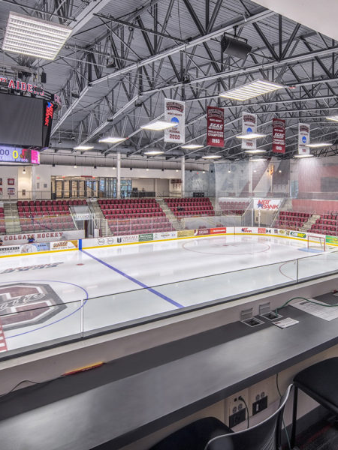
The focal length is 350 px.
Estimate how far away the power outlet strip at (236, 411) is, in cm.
257.4
